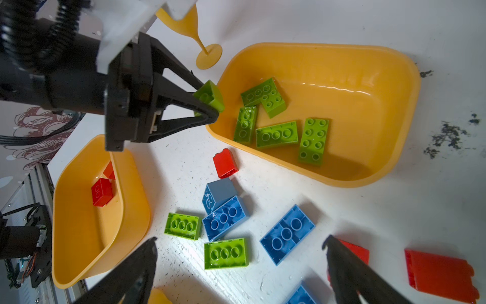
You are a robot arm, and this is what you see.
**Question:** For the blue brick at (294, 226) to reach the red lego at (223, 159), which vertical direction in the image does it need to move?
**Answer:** up

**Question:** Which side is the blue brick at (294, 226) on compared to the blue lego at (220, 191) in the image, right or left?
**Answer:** right

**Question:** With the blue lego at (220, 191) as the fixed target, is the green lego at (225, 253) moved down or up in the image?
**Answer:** up

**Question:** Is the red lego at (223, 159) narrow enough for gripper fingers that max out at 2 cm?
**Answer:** no

